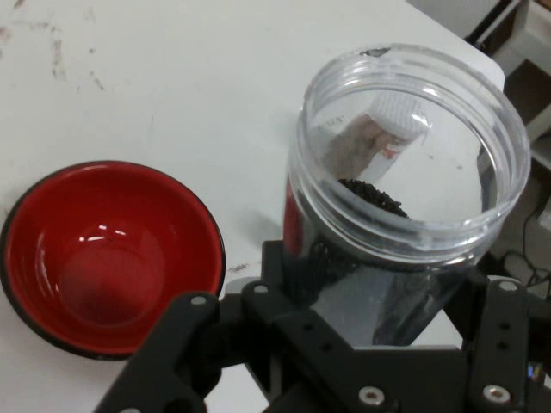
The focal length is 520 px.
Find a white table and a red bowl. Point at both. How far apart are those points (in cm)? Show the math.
White table: pixel (190, 87), depth ≈ 56.4 cm
Red bowl: pixel (95, 258), depth ≈ 42.3 cm
Gap in the image plane ≈ 17.9 cm
Depth gap = 56.4 − 42.3 = 14.1 cm
Distance = √(gap in the image plane² + depth gap²) = √(17.9² + 14.1²) = 22.8 cm
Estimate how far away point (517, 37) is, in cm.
121.5
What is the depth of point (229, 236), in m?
0.489
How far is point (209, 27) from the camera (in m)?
0.625
